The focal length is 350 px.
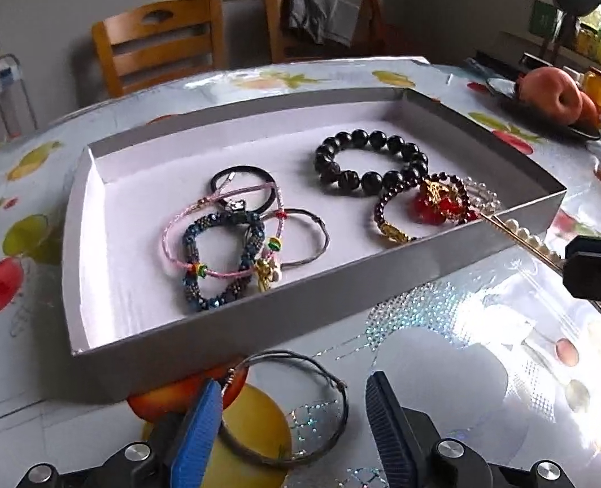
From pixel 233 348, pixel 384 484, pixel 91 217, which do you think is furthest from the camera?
pixel 91 217

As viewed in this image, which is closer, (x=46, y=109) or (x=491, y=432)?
(x=491, y=432)

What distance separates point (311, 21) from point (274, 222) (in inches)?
40.04

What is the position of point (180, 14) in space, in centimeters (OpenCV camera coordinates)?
(-36.9, -75.1, 89.1)

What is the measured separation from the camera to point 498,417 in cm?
11.3

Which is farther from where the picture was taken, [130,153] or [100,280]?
[130,153]

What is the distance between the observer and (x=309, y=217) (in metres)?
0.201

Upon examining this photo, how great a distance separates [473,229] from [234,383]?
126 millimetres

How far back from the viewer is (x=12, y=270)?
0.571ft

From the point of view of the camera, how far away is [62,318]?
0.148m

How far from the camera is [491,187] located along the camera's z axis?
0.794 ft

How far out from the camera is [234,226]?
0.195 metres

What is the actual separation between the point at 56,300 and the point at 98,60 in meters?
1.017

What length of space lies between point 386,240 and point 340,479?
0.126 m

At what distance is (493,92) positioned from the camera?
0.430 meters

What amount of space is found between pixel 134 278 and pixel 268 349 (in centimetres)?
8.1

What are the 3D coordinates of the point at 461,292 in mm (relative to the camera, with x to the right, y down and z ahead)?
(83, 23, 164)

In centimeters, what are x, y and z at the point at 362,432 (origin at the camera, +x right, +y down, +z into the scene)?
(2.3, 6.8, 11.2)

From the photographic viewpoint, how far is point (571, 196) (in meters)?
0.256

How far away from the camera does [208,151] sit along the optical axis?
263 millimetres

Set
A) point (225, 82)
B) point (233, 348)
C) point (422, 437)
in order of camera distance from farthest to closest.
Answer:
point (225, 82), point (233, 348), point (422, 437)

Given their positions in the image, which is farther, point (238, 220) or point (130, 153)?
point (130, 153)

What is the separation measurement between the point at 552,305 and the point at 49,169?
0.425m
